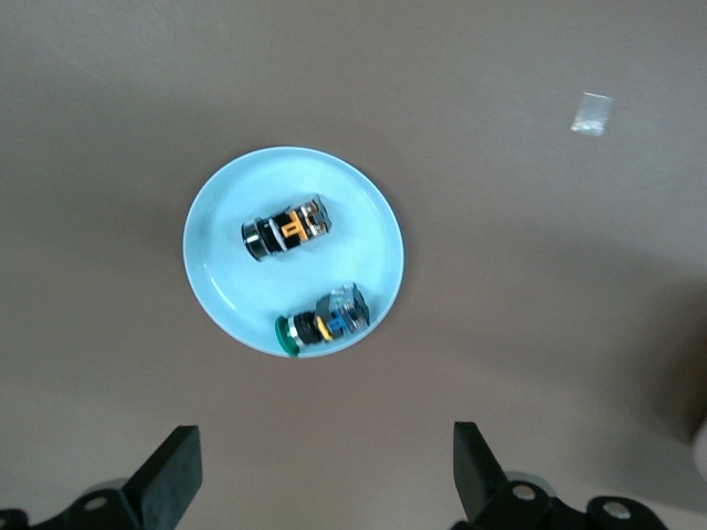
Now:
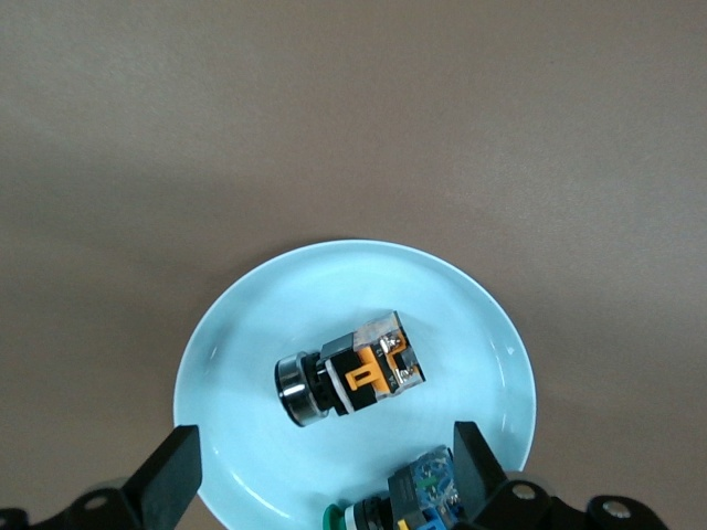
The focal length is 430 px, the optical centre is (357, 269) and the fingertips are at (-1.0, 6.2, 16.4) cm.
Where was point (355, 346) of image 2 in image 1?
[286, 211]
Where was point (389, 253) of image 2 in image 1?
[313, 157]
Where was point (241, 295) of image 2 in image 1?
[220, 181]
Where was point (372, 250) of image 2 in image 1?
[302, 154]
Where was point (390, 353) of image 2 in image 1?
[307, 216]
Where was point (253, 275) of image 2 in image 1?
[227, 168]
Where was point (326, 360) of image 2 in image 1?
[269, 219]
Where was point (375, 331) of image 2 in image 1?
[300, 203]
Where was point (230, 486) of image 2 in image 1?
[220, 302]
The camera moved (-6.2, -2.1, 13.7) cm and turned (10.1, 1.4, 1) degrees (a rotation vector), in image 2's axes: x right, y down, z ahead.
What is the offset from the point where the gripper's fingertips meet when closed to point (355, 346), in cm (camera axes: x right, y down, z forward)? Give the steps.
In image 1: (286, 211)
Lens distortion: small
Corrected for the turn = (286, 211) rotated by (-10.1, -1.4, -1) degrees = (275, 288)
Shift in x = 275 - 355 = -80 px
Pixels from centre = 275 - 357 = -82 px
Depth = (focal length · move right - pixels from centre · move ahead) / shift = (430 · (-6.2) - (-82) · 13.7) / (-80) = (-2666 - (-1123.4)) / (-80) = -1542.6 / (-80) = 19.3 cm
Right of the camera = (x - centre x) · depth / focal length = (355 - 357) · 19.3 / 430 = -0.1 cm
Down from the camera = (y - centre y) · depth / focal length = (346 - 269) · 19.3 / 430 = 3.5 cm
Offset = (right, down, depth) - fingertips = (-0.1, 3.5, 19.3) - (-1.0, 6.2, 16.4) = (0.9, -2.7, 2.9) cm
Between the fingers? no
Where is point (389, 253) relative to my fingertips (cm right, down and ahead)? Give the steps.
In image 1: (313, 157)
Lens distortion: small
Corrected for the turn = (313, 157) rotated by (-10.1, -1.4, -1) degrees = (303, 236)
Shift in x = 303 - 389 = -86 px
Pixels from centre = 303 - 357 = -54 px
Depth = (focal length · move right - pixels from centre · move ahead) / shift = (430 · (-6.2) - (-54) · 13.7) / (-86) = (-2666 - (-739.8)) / (-86) = -1926.2 / (-86) = 22.4 cm
Right of the camera = (x - centre x) · depth / focal length = (389 - 357) · 22.4 / 430 = 1.7 cm
Down from the camera = (y - centre y) · depth / focal length = (253 - 269) · 22.4 / 430 = -0.8 cm
Offset = (right, down, depth) - fingertips = (1.7, -0.8, 22.4) - (-1.0, 6.2, 16.4) = (2.7, -7.0, 6.0) cm
Between the fingers? no
